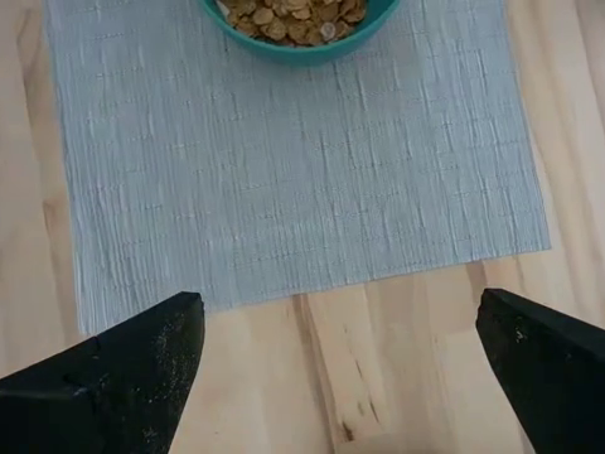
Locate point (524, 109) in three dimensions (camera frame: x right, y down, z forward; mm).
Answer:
(176, -93, 320)

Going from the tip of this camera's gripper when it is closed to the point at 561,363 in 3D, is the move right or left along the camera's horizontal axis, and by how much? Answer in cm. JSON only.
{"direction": "right", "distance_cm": 3.7}

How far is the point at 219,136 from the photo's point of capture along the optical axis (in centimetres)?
31.7

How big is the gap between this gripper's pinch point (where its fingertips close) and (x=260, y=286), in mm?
207

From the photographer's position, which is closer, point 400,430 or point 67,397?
point 67,397

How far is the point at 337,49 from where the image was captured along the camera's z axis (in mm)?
277

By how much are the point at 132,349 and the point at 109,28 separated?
13.14 inches

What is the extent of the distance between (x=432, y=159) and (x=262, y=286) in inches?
6.46

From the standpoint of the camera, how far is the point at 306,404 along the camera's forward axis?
0.304 meters

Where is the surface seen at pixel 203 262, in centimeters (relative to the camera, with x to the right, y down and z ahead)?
(-7.5, 2.7, 31.1)

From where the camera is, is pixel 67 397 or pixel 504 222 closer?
pixel 67 397

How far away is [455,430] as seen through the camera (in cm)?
30.3

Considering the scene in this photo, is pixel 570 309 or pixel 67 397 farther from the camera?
pixel 570 309

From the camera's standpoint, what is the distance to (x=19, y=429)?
0.152 ft

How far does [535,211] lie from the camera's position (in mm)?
315

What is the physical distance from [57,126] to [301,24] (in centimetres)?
20.4

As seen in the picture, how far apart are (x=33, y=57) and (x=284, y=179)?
221 millimetres

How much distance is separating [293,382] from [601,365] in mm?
262

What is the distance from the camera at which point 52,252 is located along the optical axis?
1.023 ft

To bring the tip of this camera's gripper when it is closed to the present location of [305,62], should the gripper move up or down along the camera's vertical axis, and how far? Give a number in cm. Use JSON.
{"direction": "up", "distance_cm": 14.0}

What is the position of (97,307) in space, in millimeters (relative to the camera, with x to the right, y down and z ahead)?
(-155, 61, 309)

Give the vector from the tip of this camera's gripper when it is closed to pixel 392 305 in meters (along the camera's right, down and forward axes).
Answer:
(0.057, 0.041, 0.201)

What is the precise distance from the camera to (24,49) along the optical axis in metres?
0.324

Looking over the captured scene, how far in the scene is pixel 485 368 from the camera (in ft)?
1.006

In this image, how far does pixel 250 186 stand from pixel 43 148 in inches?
6.44
